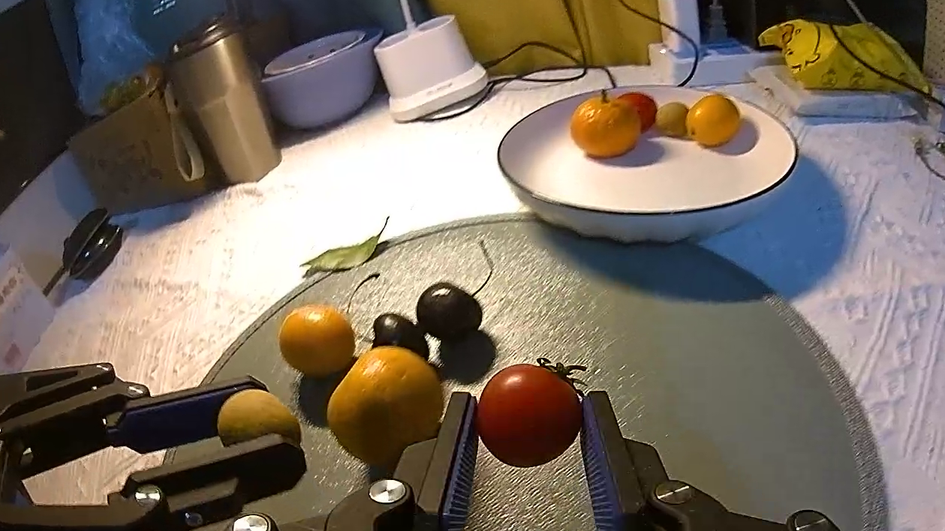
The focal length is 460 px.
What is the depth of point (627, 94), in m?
0.303
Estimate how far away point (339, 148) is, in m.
0.403
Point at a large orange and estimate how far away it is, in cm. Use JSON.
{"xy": [606, 126], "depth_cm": 26.8}
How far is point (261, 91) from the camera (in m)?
0.369
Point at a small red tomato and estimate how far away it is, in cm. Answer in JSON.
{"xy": [527, 417], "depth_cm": 11.0}
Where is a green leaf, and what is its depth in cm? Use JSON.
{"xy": [339, 258], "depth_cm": 26.8}
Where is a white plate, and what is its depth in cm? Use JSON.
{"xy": [669, 190], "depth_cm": 25.2}
